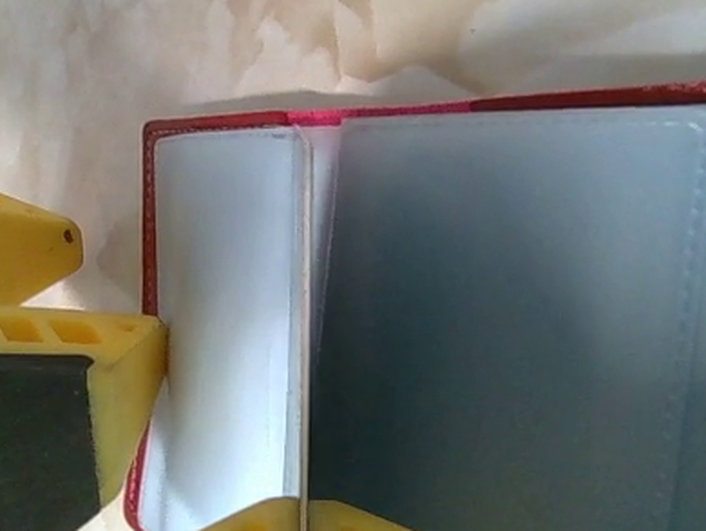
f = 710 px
Input: Pick the farther one: point column 621, row 345 or the thin credit card at column 306, row 334.
A: the thin credit card at column 306, row 334
B: point column 621, row 345
Output: A
Input: How far is point column 265, row 214 from where the picture was taken?
A: 62 mm
B: 132 mm
C: 29 mm
D: 283 mm
Output: B
Input: How far does the camera sit from point column 352, row 87?
A: 226 mm
B: 131 mm
C: 76 mm
Output: B
Input: Checking: how far is point column 659, row 517 from my camera right now?
A: 189 mm
B: 125 mm
C: 285 mm
D: 83 mm
Output: D
